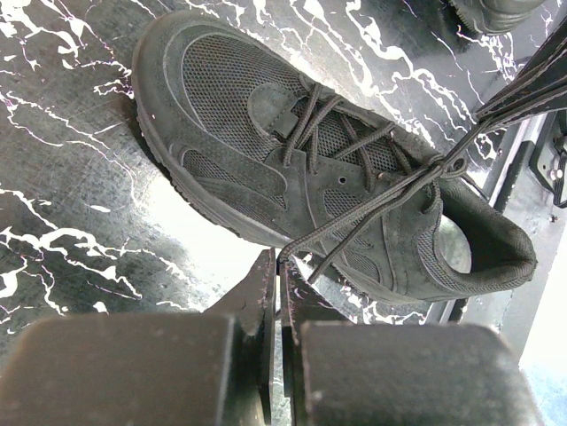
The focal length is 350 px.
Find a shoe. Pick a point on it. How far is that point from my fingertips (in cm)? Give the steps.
Where the fingertips would meet: at (280, 261), depth: about 14.9 cm
Shoe: at (290, 166), depth: about 18.4 cm
Forward = object depth - fingertip depth = 18.4 - 14.9 = 3.5 cm
Right of the fingertips: about 0.5 cm
Down from the fingertips: about -4.6 cm
Distance = sqrt(forward^2 + right^2 + down^2) = sqrt(3.5^2 + 0.5^2 + (-4.6)^2) = 5.8 cm
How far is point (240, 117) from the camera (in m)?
0.176
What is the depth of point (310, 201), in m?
0.192
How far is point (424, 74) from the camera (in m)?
0.333
